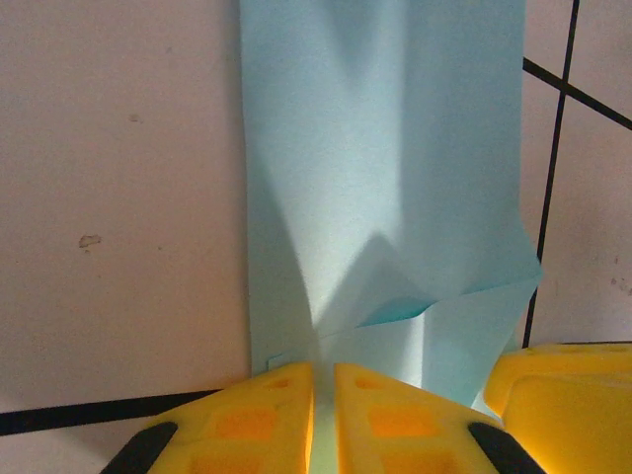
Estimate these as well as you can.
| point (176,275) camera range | 76 millimetres |
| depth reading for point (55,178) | 65 millimetres |
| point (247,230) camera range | 83 millimetres |
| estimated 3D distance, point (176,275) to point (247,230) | 17 millimetres |
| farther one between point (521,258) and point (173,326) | point (521,258) |
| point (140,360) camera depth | 74 millimetres |
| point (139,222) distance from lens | 72 millimetres |
